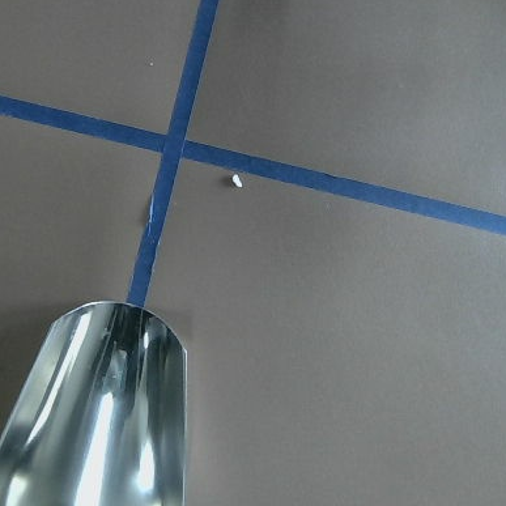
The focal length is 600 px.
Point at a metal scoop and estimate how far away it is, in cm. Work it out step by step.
Pixel: (92, 438)
Edge pixels: (13, 409), (185, 409)
Apparent span = 185 - 13 = 172 px
Real span ≈ 8.7 cm
Distance = focal length · real span / apparent span = 600 · 8.7 / 172 = 30.3 cm
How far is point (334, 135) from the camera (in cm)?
33.4
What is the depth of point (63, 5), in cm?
33.2
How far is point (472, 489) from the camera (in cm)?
32.8
